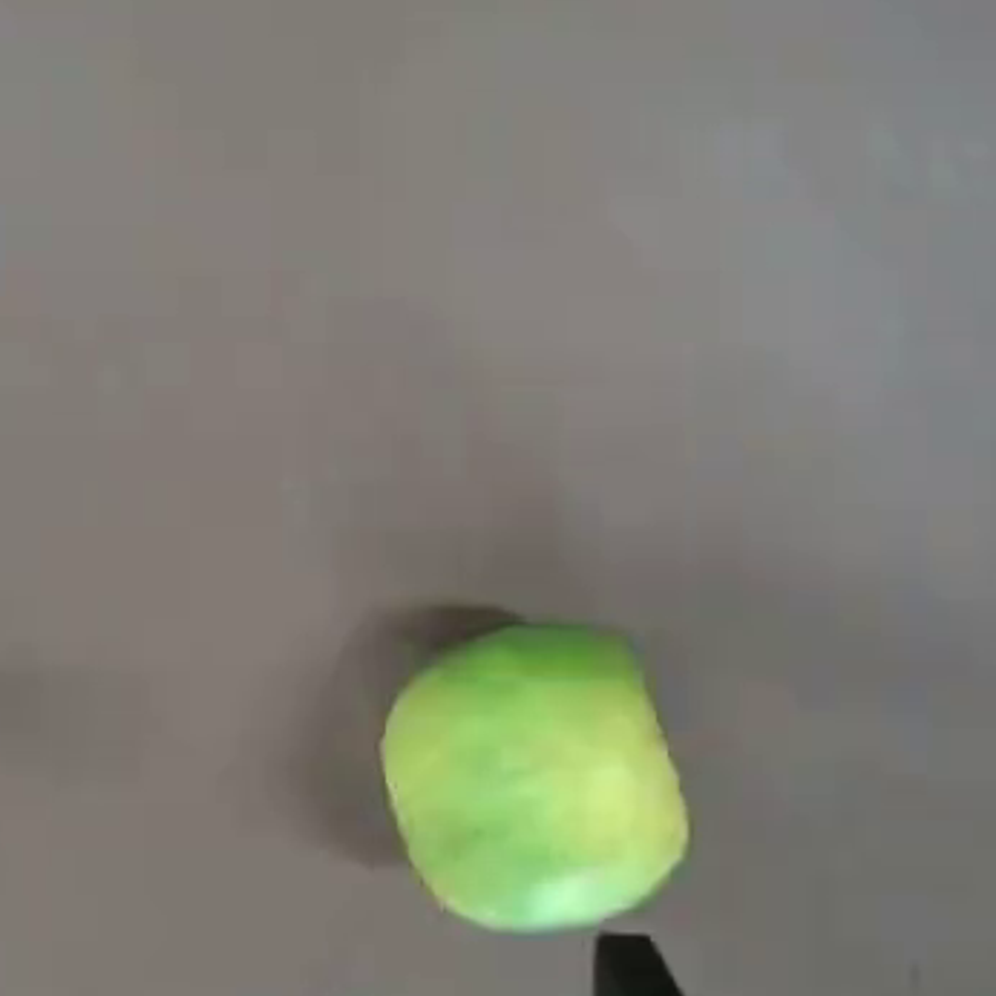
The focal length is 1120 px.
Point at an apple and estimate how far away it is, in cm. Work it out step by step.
Position in the image: (536, 775)
Opposite edges: (481, 635), (579, 927)
Apparent span = √((579 - 481)² + (927 - 635)²) = 308 px
Actual span ≈ 7.8 cm
Distance from the camera = focal length · actual span / apparent span = 1120 · 7.8 / 308 = 28.4 cm
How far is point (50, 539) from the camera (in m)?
0.31
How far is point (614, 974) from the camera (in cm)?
12.7
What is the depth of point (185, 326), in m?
0.30
